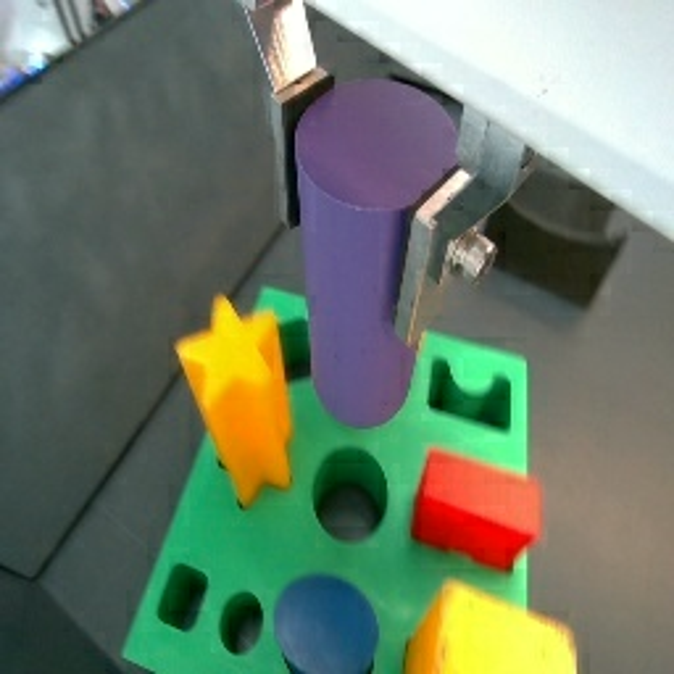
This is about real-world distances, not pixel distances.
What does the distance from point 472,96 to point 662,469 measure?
0.379m

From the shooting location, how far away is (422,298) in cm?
13.1

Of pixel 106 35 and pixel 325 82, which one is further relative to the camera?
pixel 106 35

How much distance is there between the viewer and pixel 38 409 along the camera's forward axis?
1.023ft

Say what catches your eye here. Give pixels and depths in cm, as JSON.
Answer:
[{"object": "board", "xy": [217, 541], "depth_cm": 26.9}, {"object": "yellow star", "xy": [235, 396], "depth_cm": 21.7}, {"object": "red block", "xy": [477, 506], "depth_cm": 22.6}]

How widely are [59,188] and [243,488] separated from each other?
9.57 inches

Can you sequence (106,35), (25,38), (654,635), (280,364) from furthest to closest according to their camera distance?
(25,38) → (106,35) → (654,635) → (280,364)

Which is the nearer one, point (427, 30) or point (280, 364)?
point (427, 30)

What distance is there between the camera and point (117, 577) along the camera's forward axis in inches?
12.13

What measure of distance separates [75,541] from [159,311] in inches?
6.16

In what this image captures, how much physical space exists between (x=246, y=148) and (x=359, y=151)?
35.4 cm

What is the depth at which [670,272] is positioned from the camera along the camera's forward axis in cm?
43.9

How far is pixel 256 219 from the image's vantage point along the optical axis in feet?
1.497

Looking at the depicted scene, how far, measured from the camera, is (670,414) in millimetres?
361

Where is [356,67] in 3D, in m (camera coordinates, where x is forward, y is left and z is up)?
(0.577, -0.039, 0.288)

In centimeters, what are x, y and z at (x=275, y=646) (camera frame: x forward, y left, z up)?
(24.1, 3.2, -13.6)

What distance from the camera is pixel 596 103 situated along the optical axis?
6.3 centimetres

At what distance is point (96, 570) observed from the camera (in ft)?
1.020
